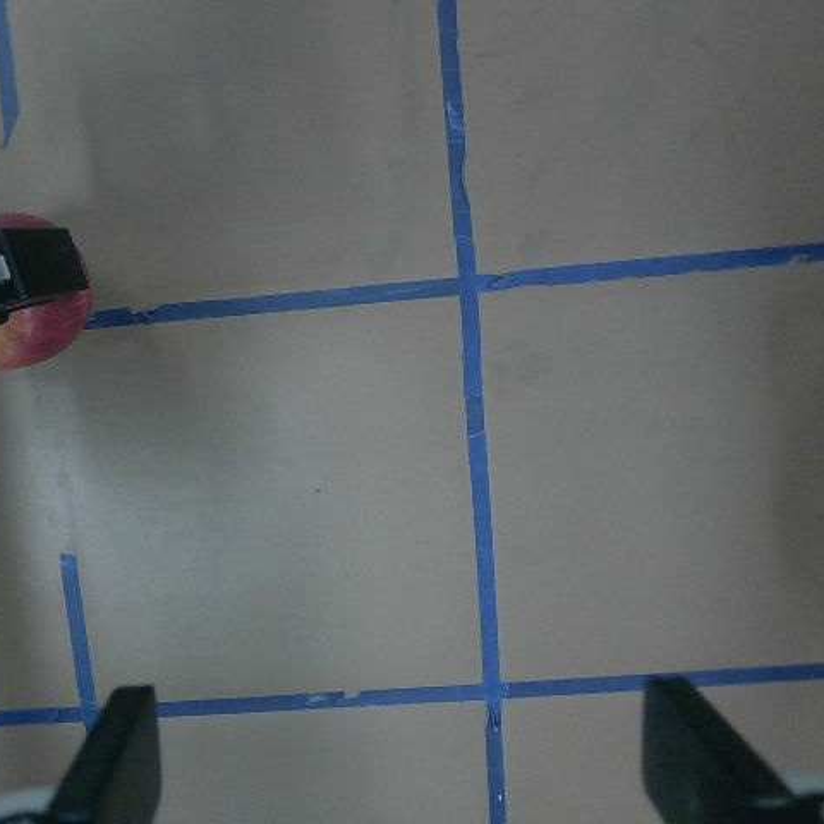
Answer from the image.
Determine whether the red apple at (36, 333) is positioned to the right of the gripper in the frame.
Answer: No.
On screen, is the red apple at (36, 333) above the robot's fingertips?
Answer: Yes.
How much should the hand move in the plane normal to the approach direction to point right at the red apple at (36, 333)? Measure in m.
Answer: left 0.159, up 0.070
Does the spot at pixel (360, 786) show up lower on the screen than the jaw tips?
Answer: Yes.
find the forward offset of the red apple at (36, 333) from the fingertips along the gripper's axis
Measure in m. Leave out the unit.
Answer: 0.240
